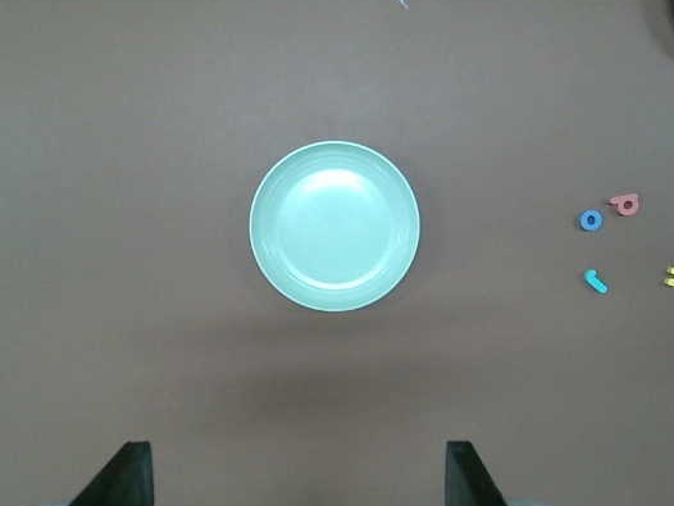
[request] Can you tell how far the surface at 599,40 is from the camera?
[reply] Close to 58.0 cm.
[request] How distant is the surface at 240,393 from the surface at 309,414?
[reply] It's about 9.2 cm.
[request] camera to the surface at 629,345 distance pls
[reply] I'd estimate 62.2 cm.
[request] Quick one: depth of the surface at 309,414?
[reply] I'd estimate 62.7 cm.
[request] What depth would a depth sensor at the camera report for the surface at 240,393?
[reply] The camera is 62.4 cm from the surface at 240,393.
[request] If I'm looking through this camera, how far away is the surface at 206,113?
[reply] Roughly 58.5 cm.
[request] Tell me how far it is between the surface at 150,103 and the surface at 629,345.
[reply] About 65.8 cm, straight-line.
